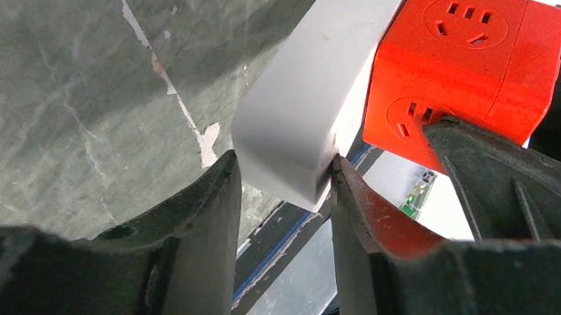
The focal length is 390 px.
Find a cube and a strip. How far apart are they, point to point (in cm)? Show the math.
Cube: pixel (467, 58), depth: about 13.6 cm
Strip: pixel (331, 76), depth: about 13.3 cm
Difference across the image: about 4.8 cm
Depth difference = 13.6 - 13.3 = 0.3 cm
Total distance = sqrt(difference across the image^2 + depth difference^2) = sqrt(4.8^2 + 0.3^2) = 4.8 cm
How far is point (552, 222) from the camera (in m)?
0.14
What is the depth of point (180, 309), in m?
0.07
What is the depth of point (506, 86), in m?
0.13
